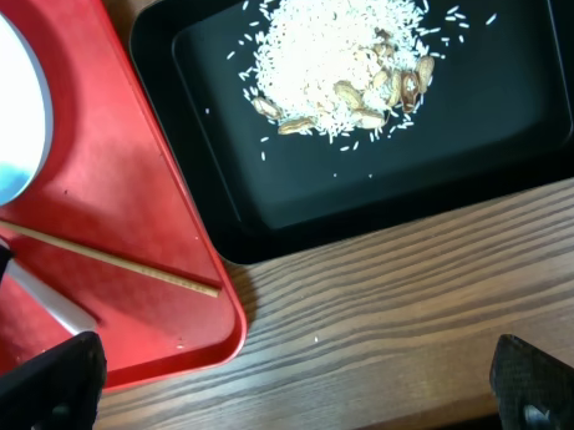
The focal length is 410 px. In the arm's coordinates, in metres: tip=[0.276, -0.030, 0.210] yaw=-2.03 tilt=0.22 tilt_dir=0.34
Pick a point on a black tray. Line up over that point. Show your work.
Black tray: pixel (518, 129)
Where the gripper would land: (345, 172)
Offset right in the image ~ 0.116 m
Offset up in the image ~ 0.035 m
Image right, in the arm's axes = (cos(yaw), sin(yaw)) = (cos(-2.03), sin(-2.03)) = (-0.443, -0.896)
Image up, in the arm's axes = (-sin(yaw), cos(yaw)) = (0.896, -0.443)
Move = offset right * image right + offset up * image up = 0.116 * (-0.443, -0.896) + 0.035 * (0.896, -0.443) = (-0.020, -0.119) m
New position = tip + move = (0.276, -0.030) + (-0.020, -0.119) = (0.256, -0.149) m
Length of the move = sqrt((-0.020)**2 + (-0.119)**2) = 0.121 m
Lined up already (within 0.02 m)? 0.121 >= 0.02, so no
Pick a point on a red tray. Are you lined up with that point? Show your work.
Red tray: pixel (106, 198)
Where the gripper would land: (345, 172)
Offset right in the image ~ -0.203 m
Offset up in the image ~ -0.031 m
Image right, in the arm's axes = (cos(yaw), sin(yaw)) = (cos(-2.03), sin(-2.03)) = (-0.443, -0.896)
Image up, in the arm's axes = (-sin(yaw), cos(yaw)) = (0.896, -0.443)
Move = offset right * image right + offset up * image up = -0.203 * (-0.443, -0.896) + (-0.031) * (0.896, -0.443) = (0.062, 0.196) m
New position = tip + move = (0.276, -0.030) + (0.062, 0.196) = (0.338, 0.166) m
Length of the move = sqrt(0.062**2 + 0.196**2) = 0.206 m
Lined up (within 0.02 m)? 0.206 >= 0.02, so no
